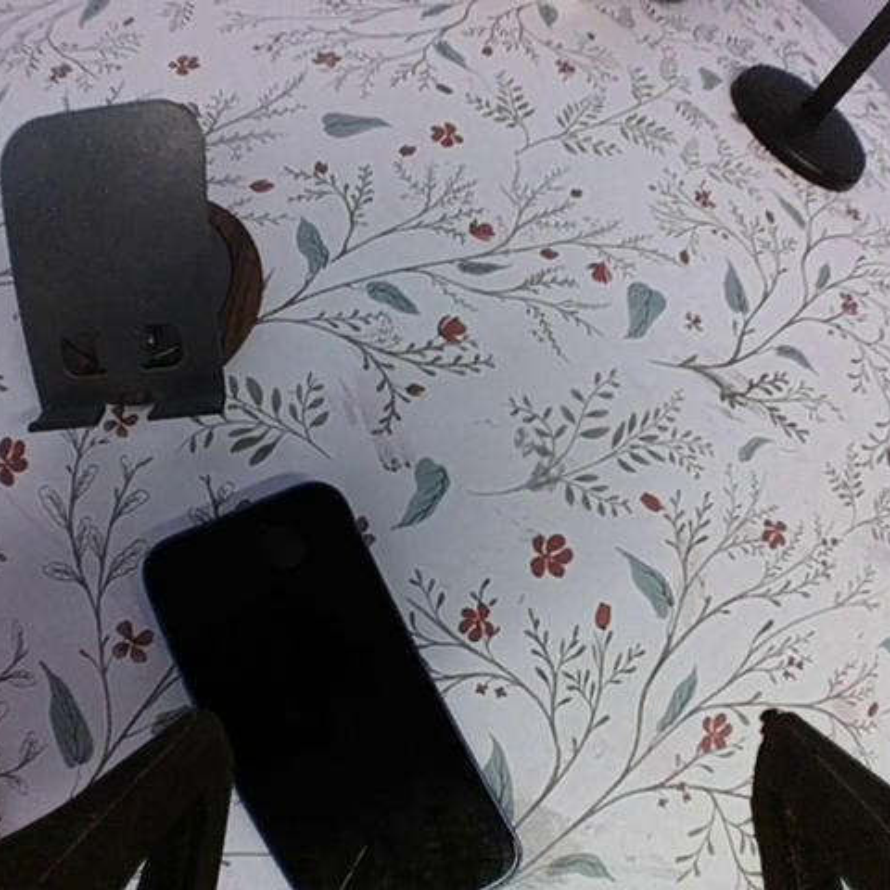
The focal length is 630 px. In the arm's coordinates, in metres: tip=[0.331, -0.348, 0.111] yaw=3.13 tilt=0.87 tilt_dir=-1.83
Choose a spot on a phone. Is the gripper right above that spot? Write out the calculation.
Phone: at (364, 788)
Going straight down, the gripper lands at: (401, 719)
Error right in the picture ≈ -0.011 m
Error up in the picture ≈ -0.022 m
Picture right, in the arm's axes = (cos(yaw), sin(yaw)) = (cos(3.13), sin(3.13)) = (-1.000, 0.012)
Picture up, in the arm's axes = (-sin(yaw), cos(yaw)) = (-0.012, -1.000)
Move = error right × picture right + error up × picture up = -0.011 × (-1.000, 0.012) + (-0.022) × (-0.012, -1.000) = (0.011, 0.022) m
Target = tip + move = (0.331, -0.348) + (0.011, 0.022) = (0.342, -0.326) m
Distance to move = √(0.011² + 0.022²) = 0.025 m
Lined up (within 0.02 m)? 0.025 ≥ 0.02, so no
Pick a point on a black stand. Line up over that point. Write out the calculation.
Black stand: at (796, 119)
Going straight down, the gripper lands at: (401, 719)
Error right in the picture ≈ 0.242 m
Error up in the picture ≈ 0.350 m
Picture right, in the arm's axes = (cos(yaw), sin(yaw)) = (cos(3.13), sin(3.13)) = (-1.000, 0.012)
Picture up, in the arm's axes = (-sin(yaw), cos(yaw)) = (-0.012, -1.000)
Move = error right × picture right + error up × picture up = 0.242 × (-1.000, 0.012) + 0.350 × (-0.012, -1.000) = (-0.246, -0.347) m
Target = tip + move = (0.331, -0.348) + (-0.246, -0.347) = (0.085, -0.695) m
Distance to move = √((-0.246)² + (-0.347)²) = 0.425 m
Lined up before moving (within 0.02 m)? 0.425 ≥ 0.02, so no
